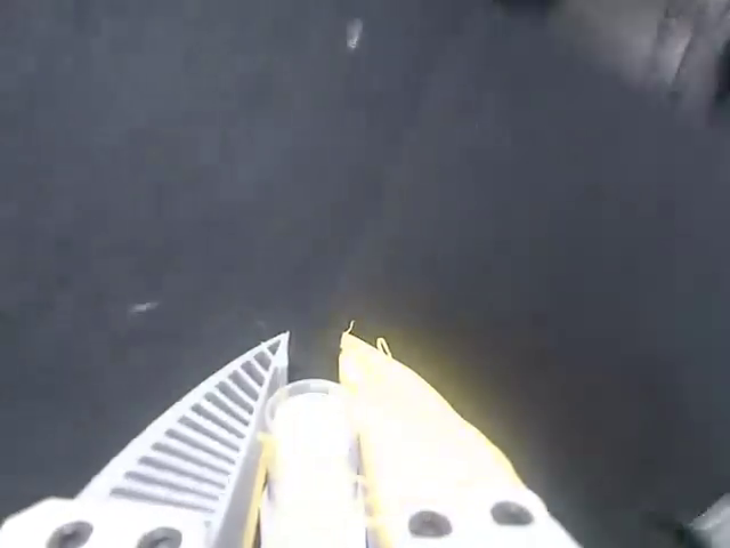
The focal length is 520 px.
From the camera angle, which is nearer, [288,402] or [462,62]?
[288,402]

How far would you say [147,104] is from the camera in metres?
0.21

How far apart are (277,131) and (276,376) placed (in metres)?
0.13

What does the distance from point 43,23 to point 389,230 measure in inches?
6.33

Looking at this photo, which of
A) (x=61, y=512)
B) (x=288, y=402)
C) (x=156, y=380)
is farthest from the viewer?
(x=156, y=380)

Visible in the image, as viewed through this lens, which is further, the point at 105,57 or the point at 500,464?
the point at 105,57

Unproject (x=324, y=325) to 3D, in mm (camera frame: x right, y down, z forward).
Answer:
(-11, 24, 208)

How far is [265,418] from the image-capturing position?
0.329ft

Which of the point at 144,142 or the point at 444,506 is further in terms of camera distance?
the point at 144,142

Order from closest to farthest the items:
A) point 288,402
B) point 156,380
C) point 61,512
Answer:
point 61,512 → point 288,402 → point 156,380

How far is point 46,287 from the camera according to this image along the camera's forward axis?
20.0 centimetres

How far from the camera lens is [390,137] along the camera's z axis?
0.22m

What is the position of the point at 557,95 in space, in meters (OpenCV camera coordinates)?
(0.086, -0.071, 0.216)

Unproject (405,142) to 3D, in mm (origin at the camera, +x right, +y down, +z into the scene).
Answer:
(23, -53, 218)

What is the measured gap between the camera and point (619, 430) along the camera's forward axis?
20.8 cm

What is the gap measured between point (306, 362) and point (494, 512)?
135mm

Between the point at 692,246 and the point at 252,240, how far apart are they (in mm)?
182

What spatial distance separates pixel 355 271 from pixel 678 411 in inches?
5.61

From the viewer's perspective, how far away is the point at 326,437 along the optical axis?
0.311 ft

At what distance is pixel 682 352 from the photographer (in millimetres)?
213

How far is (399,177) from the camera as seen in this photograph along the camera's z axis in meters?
0.22

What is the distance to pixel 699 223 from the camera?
217 millimetres

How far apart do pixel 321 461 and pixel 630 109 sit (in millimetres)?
203
